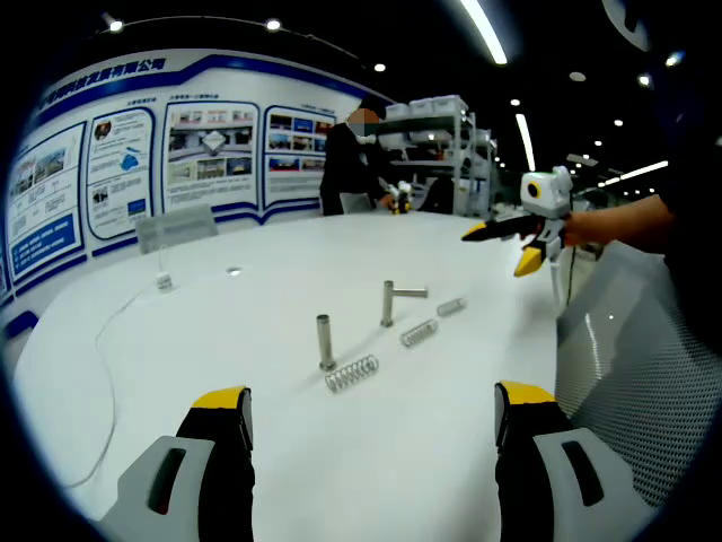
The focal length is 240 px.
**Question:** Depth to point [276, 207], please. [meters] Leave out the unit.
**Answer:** 2.352

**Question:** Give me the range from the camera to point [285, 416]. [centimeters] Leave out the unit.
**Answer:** 16.4

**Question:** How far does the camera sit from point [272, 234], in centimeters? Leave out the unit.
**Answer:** 86.4

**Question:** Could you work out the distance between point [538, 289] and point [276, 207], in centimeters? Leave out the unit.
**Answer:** 247.9

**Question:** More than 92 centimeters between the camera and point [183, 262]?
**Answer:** No.

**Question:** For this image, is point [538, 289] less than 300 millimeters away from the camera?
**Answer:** No.

